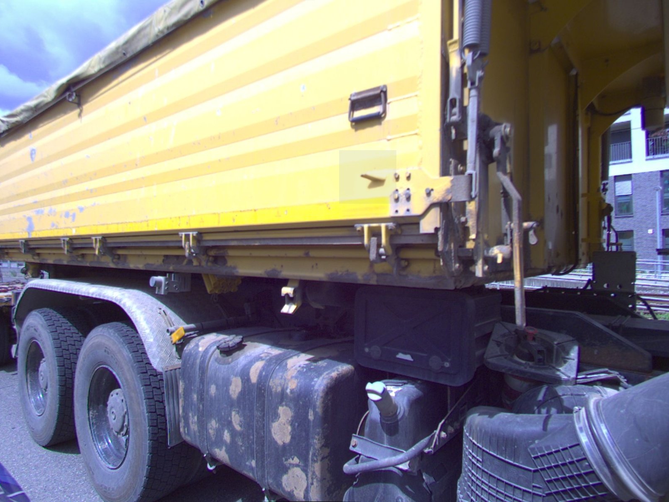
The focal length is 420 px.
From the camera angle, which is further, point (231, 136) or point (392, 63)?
point (231, 136)

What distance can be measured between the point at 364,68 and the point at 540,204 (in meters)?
0.56

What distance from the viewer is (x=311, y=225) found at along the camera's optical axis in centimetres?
146

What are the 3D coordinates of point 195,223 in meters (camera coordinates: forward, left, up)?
(2.00, 0.68, 0.13)

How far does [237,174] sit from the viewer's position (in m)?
1.90

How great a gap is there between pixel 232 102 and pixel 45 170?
2220 mm

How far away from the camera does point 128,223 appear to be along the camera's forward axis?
85.3 inches

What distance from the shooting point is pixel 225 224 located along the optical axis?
1.90 m

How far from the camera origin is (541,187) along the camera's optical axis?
4.08 ft

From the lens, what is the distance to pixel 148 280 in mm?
2703

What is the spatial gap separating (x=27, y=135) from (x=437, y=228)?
336 centimetres

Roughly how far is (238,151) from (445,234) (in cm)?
111

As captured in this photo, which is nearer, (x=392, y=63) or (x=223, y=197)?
(x=392, y=63)

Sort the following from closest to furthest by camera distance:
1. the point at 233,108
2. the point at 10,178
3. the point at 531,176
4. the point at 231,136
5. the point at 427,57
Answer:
the point at 427,57 < the point at 531,176 < the point at 233,108 < the point at 231,136 < the point at 10,178

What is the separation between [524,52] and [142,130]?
5.09 feet

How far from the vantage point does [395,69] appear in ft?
3.98

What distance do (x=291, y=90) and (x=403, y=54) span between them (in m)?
0.40

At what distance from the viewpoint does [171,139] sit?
1.55 metres

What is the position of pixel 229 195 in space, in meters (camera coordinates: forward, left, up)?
(1.88, 0.48, 0.25)

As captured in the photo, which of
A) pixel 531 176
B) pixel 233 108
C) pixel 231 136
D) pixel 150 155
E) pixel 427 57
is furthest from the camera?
pixel 231 136

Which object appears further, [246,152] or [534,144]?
[246,152]

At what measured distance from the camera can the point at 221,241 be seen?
5.21 feet

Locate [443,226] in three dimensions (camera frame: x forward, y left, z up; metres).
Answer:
(1.17, -0.30, 0.07)
